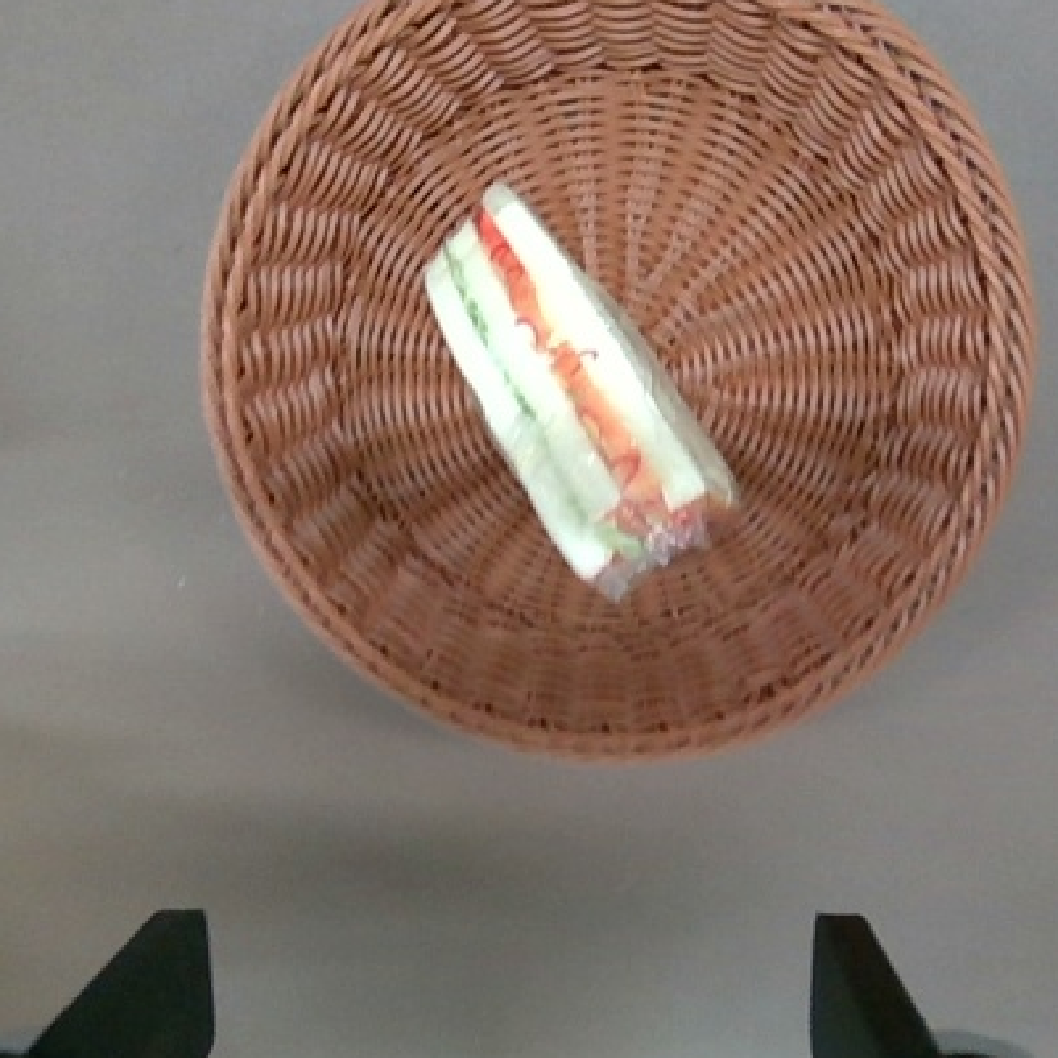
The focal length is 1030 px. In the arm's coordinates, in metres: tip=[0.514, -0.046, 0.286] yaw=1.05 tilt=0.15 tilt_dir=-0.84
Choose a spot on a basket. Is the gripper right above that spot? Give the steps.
Basket: at (732, 135)
Spot straight below the gripper: (593, 520)
Gap right in the image ≈ 0.053 m
Gap up in the image ≈ 0.148 m
Image right, in the arm's axes = (cos(yaw), sin(yaw)) = (cos(1.05), sin(1.05)) = (0.498, 0.867)
Image up, in the arm's axes = (-sin(yaw), cos(yaw)) = (-0.867, 0.498)
Move = gap right · image right + gap up · image up = 0.053 · (0.498, 0.867) + 0.148 · (-0.867, 0.498) = (-0.102, 0.120) m
Target = tip + move = (0.514, -0.046) + (-0.102, 0.120) = (0.412, 0.074) m
Distance to move = √((-0.102)² + 0.120²) = 0.157 m
Lined up (within 0.02 m)? 0.157 ≥ 0.02, so no
